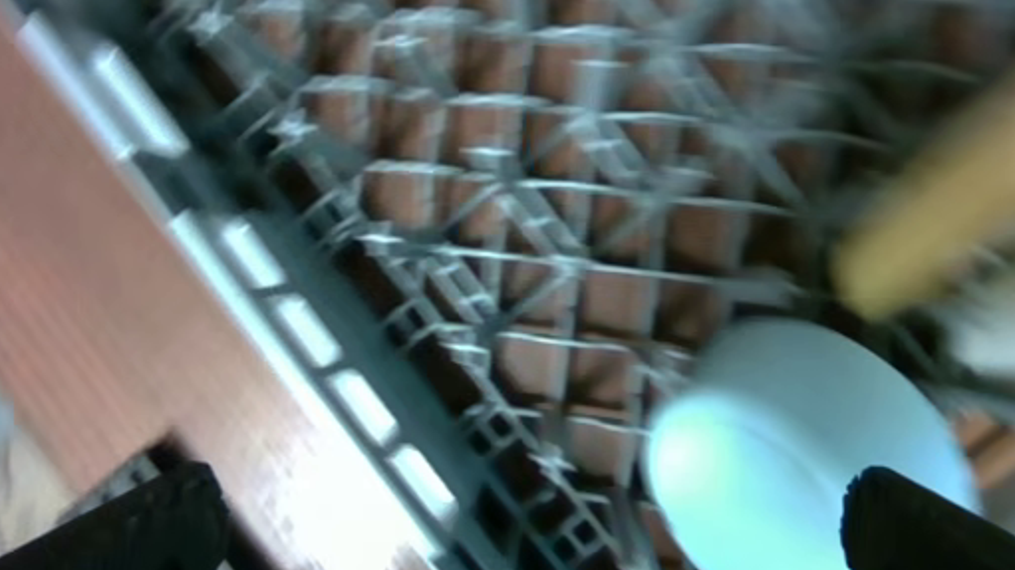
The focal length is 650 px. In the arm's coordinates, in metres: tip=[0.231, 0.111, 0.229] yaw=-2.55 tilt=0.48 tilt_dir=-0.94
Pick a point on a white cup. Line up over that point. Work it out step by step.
White cup: at (793, 414)
Going straight down, the gripper lands at: (533, 353)
Gap right in the picture: about 0.090 m
Gap up in the picture: about -0.010 m
Picture right, in the arm's axes = (cos(yaw), sin(yaw)) = (cos(-2.55), sin(-2.55)) = (-0.830, -0.558)
Picture up, in the arm's axes = (-sin(yaw), cos(yaw)) = (0.558, -0.830)
Move = gap right * picture right + gap up * picture up = 0.090 * (-0.830, -0.558) + (-0.010) * (0.558, -0.830) = (-0.080, -0.042) m
Goal = tip + move = (0.231, 0.111) + (-0.080, -0.042) = (0.151, 0.069) m
Length of the move = sqrt((-0.080)^2 + (-0.042)^2) = 0.090 m
Lined up before the move (within 0.02 m)? 0.090 >= 0.02, so no
